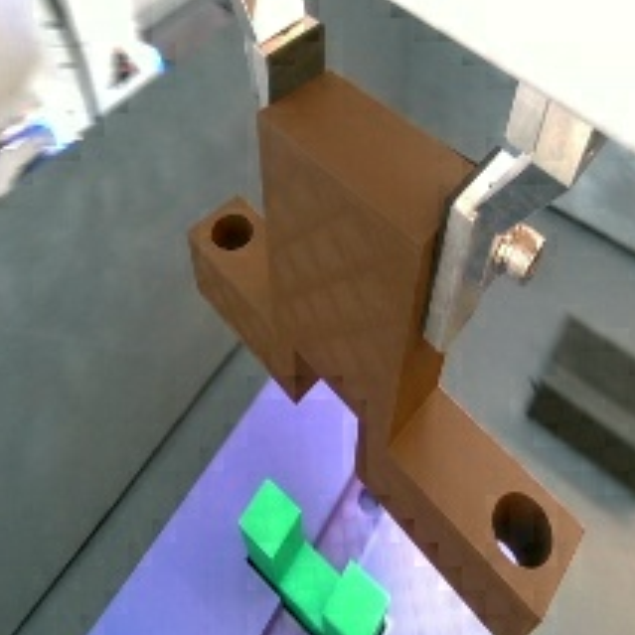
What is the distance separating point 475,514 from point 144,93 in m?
0.413

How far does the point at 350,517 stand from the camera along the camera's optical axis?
1.239 ft

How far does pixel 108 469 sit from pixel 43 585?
0.082 meters

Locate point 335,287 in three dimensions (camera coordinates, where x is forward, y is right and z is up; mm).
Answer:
(150, 6, 7)

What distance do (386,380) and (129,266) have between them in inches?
13.46

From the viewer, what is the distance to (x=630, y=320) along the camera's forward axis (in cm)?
50.4

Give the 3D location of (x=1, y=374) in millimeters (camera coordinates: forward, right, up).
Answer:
(362, -242, -33)

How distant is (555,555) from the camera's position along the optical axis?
150 millimetres

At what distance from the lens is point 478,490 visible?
163mm

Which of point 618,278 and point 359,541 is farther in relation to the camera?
point 618,278

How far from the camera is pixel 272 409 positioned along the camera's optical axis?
40.5 cm

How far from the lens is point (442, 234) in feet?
0.395

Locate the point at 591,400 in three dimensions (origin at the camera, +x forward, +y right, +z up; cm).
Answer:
(44.9, 27.2, -6.2)

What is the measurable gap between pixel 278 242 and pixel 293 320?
26mm

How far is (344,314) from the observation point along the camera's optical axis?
153 millimetres

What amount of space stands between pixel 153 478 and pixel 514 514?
1.156 ft

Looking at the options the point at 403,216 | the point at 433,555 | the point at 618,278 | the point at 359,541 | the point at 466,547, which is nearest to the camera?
the point at 403,216

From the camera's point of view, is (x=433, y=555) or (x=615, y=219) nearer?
(x=433, y=555)

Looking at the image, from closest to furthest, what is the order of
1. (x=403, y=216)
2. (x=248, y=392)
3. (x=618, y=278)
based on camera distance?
(x=403, y=216)
(x=248, y=392)
(x=618, y=278)

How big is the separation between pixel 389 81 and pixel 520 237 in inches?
23.27

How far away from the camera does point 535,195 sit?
9.6 centimetres

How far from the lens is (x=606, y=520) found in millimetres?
401

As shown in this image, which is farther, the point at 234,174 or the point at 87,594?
the point at 234,174
